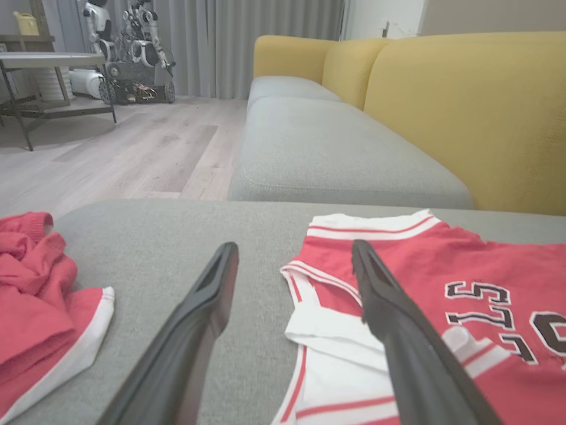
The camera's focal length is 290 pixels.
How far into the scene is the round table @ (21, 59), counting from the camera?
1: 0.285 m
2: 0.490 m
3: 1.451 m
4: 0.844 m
3: 1.451 m

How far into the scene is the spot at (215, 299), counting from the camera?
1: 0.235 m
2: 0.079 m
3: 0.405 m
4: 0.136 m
2: 0.079 m

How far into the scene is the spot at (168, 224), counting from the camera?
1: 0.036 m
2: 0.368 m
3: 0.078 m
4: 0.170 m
2: 0.368 m

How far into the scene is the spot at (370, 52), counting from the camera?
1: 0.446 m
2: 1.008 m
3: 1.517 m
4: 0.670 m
3: 1.517 m

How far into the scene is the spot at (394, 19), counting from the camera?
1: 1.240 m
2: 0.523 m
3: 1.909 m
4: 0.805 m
3: 1.909 m

